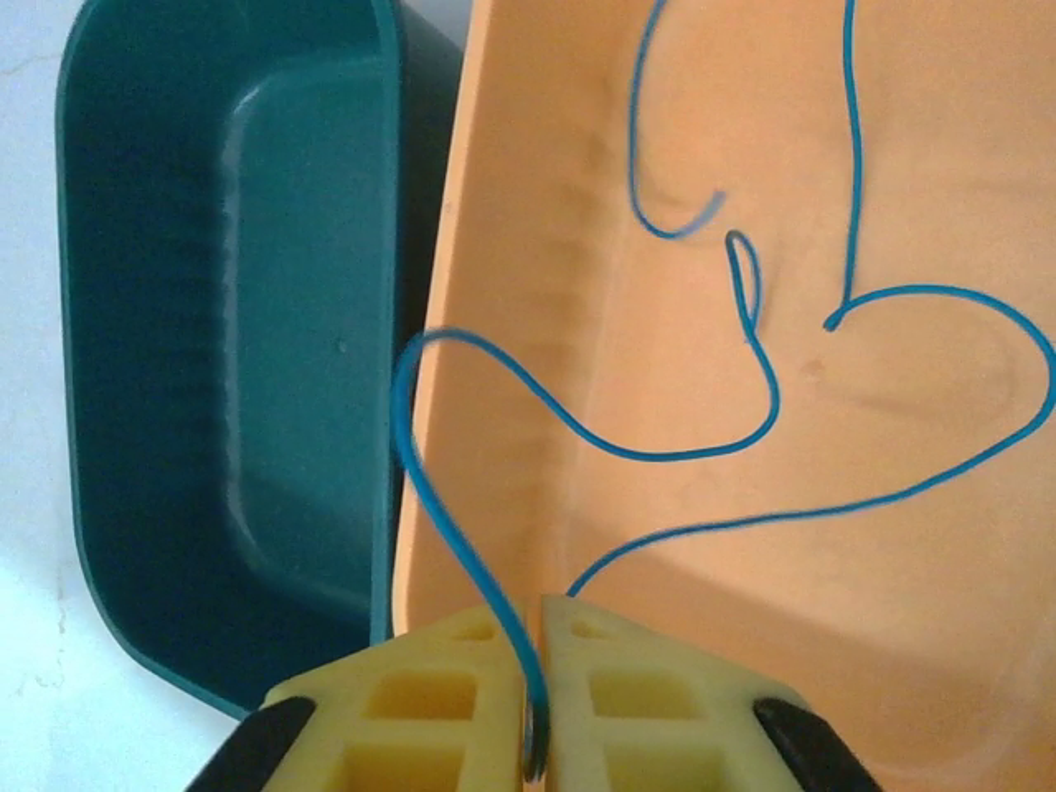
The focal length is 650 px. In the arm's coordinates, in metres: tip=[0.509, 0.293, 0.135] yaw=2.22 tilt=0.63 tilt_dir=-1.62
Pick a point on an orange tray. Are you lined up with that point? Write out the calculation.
Orange tray: pixel (924, 546)
Going straight down, the gripper lands at: (713, 486)
Gap right in the image ~ 0.053 m
Gap up in the image ~ -0.009 m
Image right, in the arm's axes = (cos(yaw), sin(yaw)) = (cos(2.22), sin(2.22)) = (-0.605, 0.797)
Image up, in the arm's axes = (-sin(yaw), cos(yaw)) = (-0.797, -0.605)
Move = gap right * image right + gap up * image up = 0.053 * (-0.605, 0.797) + (-0.009) * (-0.797, -0.605) = (-0.025, 0.048) m
Target = tip + move = (0.509, 0.293) + (-0.025, 0.048) = (0.484, 0.341) m
Distance to move = sqrt((-0.025)**2 + 0.048**2) = 0.054 m
Lined up (within 0.02 m)? 0.054 >= 0.02, so no
